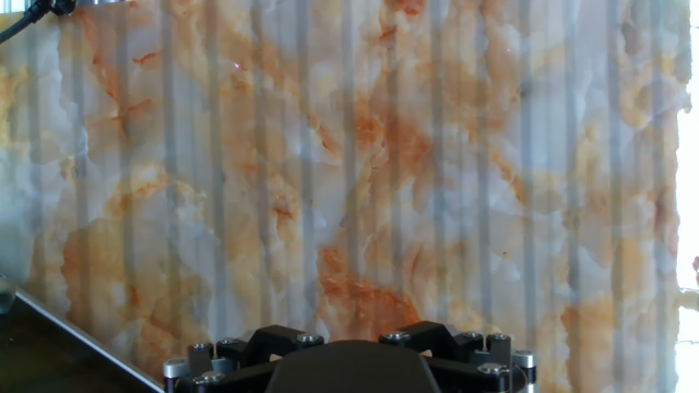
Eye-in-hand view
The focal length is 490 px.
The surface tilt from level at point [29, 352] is 5°.
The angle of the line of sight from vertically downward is 0°.
